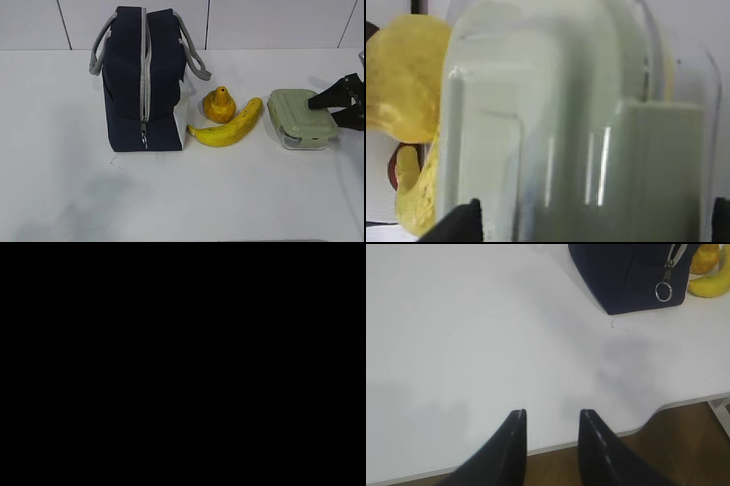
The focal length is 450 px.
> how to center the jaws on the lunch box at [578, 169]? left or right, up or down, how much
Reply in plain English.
4 millimeters left and 23 millimeters up should do it.
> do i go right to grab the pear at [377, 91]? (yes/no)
no
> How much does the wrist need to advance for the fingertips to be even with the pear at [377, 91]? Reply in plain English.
About 133 millimeters along the axis.
